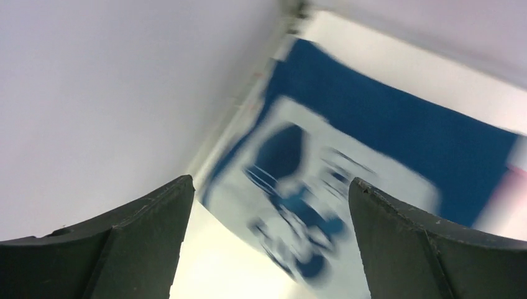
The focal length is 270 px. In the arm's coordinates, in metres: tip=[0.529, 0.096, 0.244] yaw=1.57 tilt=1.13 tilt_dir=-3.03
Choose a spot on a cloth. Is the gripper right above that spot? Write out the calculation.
Cloth: pixel (343, 128)
Where the gripper would land: (295, 198)
Error right in the image ~ 0.049 m
Error up in the image ~ 0.070 m
Image right, in the arm's axes = (cos(yaw), sin(yaw)) = (cos(1.57), sin(1.57)) = (0.001, 1.000)
Image up, in the arm's axes = (-sin(yaw), cos(yaw)) = (-1.000, 0.001)
Move = error right * image right + error up * image up = 0.049 * (0.001, 1.000) + 0.070 * (-1.000, 0.001) = (-0.070, 0.049) m
New position = tip + move = (0.529, 0.096) + (-0.070, 0.049) = (0.459, 0.145) m
Length of the move = sqrt((-0.070)**2 + 0.049**2) = 0.085 m
Lined up (within 0.02 m)? 0.085 >= 0.02, so no
